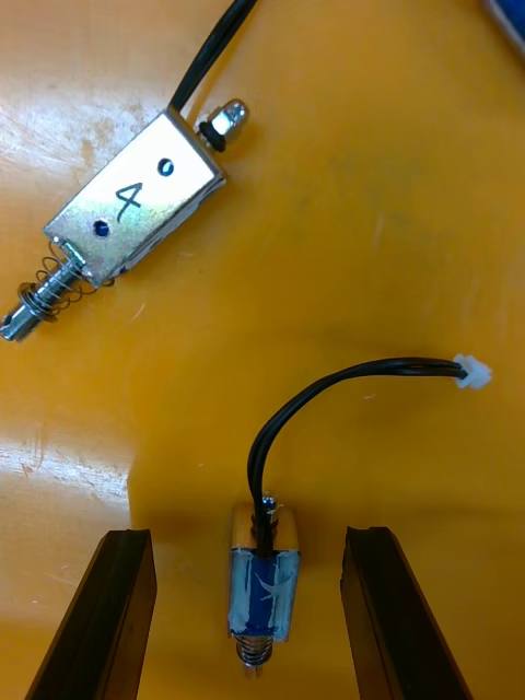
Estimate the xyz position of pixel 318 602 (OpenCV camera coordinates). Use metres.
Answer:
(0.018, 0.071, 0.115)

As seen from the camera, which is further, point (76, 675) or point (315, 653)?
point (315, 653)

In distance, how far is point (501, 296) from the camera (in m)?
0.091

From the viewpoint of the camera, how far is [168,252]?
3.47 inches

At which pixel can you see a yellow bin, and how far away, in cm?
(383, 220), 8.6 cm

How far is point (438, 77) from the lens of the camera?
7.9 cm

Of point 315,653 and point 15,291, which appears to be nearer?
point 15,291

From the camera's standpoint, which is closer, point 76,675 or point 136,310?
point 76,675

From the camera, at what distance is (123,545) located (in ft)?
0.315

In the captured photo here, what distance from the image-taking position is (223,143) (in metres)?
0.074

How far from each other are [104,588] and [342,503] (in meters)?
0.057

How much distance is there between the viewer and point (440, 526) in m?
0.108

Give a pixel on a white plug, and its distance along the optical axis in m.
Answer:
(474, 374), 0.096 m

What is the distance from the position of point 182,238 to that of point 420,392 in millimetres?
62

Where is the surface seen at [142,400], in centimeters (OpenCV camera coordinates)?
(-2.5, 1.4, 9.8)

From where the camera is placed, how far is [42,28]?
76mm

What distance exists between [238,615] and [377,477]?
0.150 ft

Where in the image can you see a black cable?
(328,383)

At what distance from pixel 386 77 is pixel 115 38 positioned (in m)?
0.050

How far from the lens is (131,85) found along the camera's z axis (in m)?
0.079
